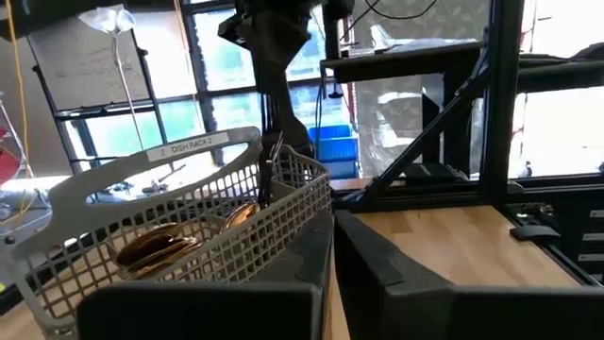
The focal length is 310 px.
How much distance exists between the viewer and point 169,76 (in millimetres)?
2913

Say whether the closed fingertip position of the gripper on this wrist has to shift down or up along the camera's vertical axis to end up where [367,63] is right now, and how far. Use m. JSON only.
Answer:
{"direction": "up", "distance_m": 0.319}

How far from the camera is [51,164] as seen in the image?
314.4cm

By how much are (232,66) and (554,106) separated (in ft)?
8.936

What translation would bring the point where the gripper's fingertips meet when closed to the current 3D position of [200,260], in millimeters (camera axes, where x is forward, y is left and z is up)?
(151, 99, -56)

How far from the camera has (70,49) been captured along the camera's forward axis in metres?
2.801

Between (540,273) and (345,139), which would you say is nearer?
(540,273)

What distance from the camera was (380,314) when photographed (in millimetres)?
59

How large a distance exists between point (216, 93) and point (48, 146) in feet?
6.021

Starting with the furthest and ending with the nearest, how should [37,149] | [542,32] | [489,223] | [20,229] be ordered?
[37,149], [20,229], [542,32], [489,223]

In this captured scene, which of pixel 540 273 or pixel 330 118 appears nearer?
pixel 540 273

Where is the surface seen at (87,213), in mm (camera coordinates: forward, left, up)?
(263, 189, -36)

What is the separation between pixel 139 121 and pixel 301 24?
10.444ft

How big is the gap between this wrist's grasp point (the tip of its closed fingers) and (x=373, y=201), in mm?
468

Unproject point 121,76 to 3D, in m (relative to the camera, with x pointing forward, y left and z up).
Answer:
(2.846, 1.725, 0.899)

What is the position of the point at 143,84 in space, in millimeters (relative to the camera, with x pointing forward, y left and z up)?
(2901, 1539, 843)

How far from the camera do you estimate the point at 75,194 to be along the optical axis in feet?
0.844

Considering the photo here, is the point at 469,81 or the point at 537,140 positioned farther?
the point at 537,140

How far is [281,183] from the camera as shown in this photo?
42.2 cm

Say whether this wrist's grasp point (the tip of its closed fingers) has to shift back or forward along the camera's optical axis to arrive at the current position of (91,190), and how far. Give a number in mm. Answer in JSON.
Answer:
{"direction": "forward", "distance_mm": 156}

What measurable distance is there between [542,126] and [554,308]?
292.7 cm

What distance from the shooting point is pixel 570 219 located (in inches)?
20.14

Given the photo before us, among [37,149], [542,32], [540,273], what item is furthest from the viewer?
[37,149]

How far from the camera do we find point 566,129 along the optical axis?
7.640 feet

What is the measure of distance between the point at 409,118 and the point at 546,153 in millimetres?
1218

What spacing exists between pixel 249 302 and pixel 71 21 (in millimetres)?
3667

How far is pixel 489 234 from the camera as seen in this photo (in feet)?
1.492
